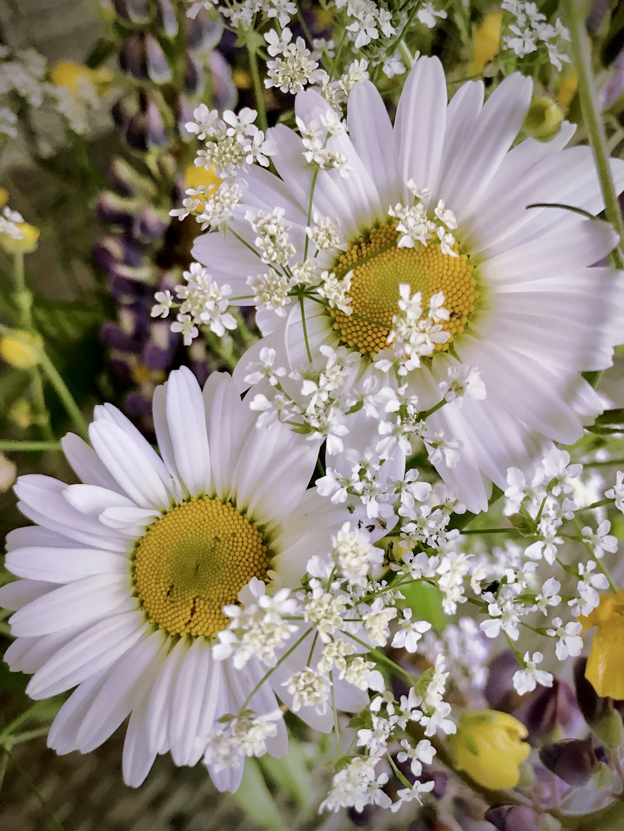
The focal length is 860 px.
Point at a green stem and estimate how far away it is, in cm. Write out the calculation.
Location: (64, 396)
Edge pixels: (41, 351), (88, 439)
Size in the image = sqrt((88 - 41)**2 + (439 - 351)**2) = 100 px
Physical size ~ 1.5 cm
Distance from the camera = focal length * physical size / size in the image = 860 * 1.5 / 100 = 12.9 cm
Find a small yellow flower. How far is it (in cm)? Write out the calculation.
Location: (490, 748)
Edge pixels: (464, 714), (516, 783)
Size in the image = sqrt((516 - 464)**2 + (783 - 714)**2) = 86 px
Physical size ~ 1.3 cm
Distance from the camera = focal length * physical size / size in the image = 860 * 1.3 / 86 = 13.0 cm
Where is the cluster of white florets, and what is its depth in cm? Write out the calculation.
Location: (337, 658)
Edge pixels: (307, 568), (397, 807)
Size in the image = sqrt((397 - 307)**2 + (807 - 568)**2) = 255 px
Physical size ~ 3.2 cm
Distance from the camera = focal length * physical size / size in the image = 860 * 3.2 / 255 = 10.8 cm
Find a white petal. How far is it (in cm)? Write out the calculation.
Location: (421, 124)
Edge pixels: (406, 195), (426, 57)
Size in the image = sqrt((426 - 406)**2 + (195 - 57)**2) = 139 px
Physical size ~ 1.8 cm
Distance from the camera = focal length * physical size / size in the image = 860 * 1.8 / 139 = 11.1 cm
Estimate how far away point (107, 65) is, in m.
0.13
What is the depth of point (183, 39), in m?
0.12
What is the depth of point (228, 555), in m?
0.13
